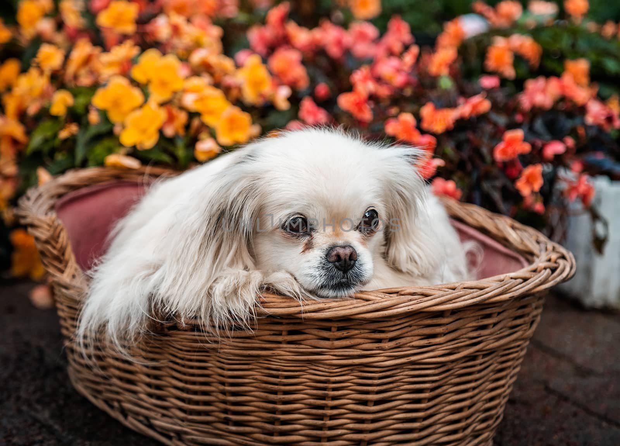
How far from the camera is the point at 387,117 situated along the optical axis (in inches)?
115

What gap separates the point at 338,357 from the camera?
1.60 meters

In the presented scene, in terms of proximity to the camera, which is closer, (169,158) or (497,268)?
(497,268)

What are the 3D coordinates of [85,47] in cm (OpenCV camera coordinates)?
(-122, -95, 299)

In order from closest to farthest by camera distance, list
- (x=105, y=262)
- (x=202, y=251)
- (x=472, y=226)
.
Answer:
(x=202, y=251)
(x=105, y=262)
(x=472, y=226)

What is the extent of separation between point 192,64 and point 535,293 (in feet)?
7.28

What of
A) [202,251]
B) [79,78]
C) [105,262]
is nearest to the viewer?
[202,251]

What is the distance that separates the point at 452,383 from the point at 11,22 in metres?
3.77

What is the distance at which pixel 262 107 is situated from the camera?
330 cm

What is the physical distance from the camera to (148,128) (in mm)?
2676

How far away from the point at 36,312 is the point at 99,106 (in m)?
1.29

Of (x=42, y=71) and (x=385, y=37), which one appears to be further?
(x=385, y=37)

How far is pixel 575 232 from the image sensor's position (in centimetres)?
310

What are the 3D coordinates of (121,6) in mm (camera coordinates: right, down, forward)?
(-1085, -1241, 3150)

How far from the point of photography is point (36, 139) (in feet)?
9.20

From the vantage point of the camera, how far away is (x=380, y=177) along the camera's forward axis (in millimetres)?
1925

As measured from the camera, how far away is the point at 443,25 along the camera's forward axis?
5.78m

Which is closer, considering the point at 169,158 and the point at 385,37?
the point at 169,158

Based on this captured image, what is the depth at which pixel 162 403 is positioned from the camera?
185 cm

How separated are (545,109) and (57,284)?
2.63 meters

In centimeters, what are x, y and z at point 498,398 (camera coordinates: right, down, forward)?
(66, 61, 192)

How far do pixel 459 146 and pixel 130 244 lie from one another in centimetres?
169

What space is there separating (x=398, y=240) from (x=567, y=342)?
55.0 inches
